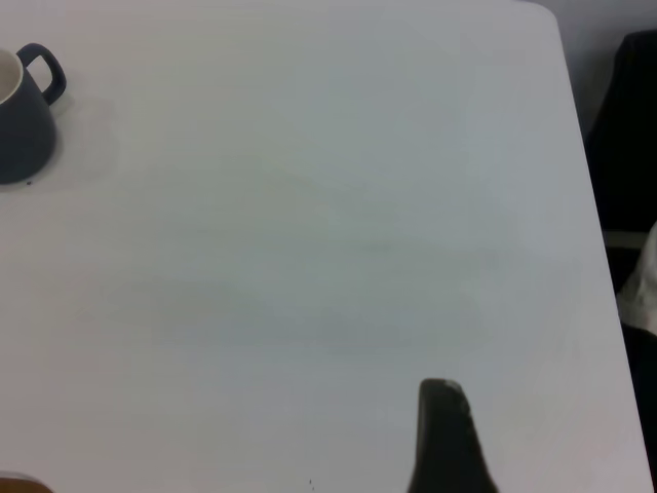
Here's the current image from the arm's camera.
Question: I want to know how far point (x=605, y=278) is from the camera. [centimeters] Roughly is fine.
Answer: 54 centimeters

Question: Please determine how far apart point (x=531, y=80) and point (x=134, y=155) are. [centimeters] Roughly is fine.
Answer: 41 centimeters

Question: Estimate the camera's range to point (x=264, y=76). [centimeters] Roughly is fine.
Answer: 63 centimeters

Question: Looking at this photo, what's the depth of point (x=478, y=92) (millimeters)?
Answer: 640 millimeters

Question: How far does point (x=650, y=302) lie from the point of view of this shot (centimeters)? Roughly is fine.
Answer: 73 centimeters

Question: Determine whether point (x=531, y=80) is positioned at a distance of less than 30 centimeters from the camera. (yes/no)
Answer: no

